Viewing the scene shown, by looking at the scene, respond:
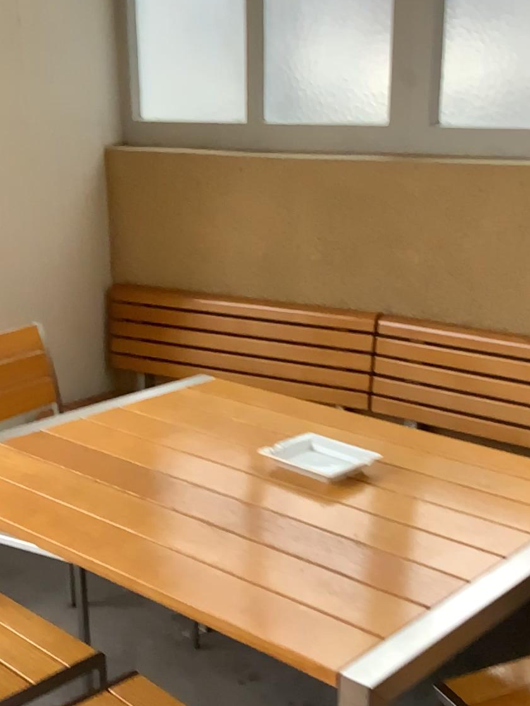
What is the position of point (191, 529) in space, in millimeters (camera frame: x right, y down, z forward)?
(-123, 299, 1691)

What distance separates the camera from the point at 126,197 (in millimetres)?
3579

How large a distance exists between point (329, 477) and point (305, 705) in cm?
79

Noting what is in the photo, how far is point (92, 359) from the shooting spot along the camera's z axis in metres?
3.71

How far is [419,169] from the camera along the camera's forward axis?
3003 mm

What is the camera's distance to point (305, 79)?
10.8 feet

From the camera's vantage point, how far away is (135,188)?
3549 millimetres

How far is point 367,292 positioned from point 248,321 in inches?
16.7

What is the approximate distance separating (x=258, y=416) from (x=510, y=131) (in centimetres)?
123

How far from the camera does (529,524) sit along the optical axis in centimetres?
175

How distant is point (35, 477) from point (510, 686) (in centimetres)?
95

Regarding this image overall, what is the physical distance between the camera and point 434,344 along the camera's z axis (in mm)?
2999

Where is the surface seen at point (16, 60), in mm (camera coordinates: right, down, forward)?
(-778, -913, 3251)

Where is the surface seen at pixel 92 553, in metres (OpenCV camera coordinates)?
(-0.28, 0.33, 1.63)

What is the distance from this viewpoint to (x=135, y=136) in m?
3.57

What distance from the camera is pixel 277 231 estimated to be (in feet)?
10.9
